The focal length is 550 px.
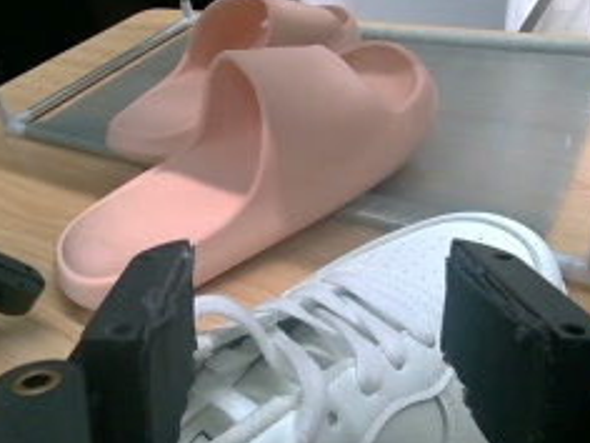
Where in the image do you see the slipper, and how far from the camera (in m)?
[271, 161], 0.281 m

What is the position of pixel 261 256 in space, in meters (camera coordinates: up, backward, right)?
(-0.020, -0.314, -0.020)

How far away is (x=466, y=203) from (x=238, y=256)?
136 millimetres

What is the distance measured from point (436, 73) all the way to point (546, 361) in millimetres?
415

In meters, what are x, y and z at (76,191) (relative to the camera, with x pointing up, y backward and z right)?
(0.022, -0.395, -0.161)

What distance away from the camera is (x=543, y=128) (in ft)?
1.219

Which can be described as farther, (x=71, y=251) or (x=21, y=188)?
(x=21, y=188)

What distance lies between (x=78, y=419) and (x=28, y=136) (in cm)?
47.2

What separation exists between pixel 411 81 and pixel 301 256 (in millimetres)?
134

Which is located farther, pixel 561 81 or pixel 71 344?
pixel 561 81

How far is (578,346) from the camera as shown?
0.068m

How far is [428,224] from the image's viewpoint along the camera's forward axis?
233 millimetres

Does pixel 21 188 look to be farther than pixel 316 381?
Yes

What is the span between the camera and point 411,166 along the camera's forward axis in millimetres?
358

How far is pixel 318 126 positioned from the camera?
29.2 centimetres

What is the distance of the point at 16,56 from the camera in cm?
121.0

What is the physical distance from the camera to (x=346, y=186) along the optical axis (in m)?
0.316

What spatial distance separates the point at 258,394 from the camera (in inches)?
6.51
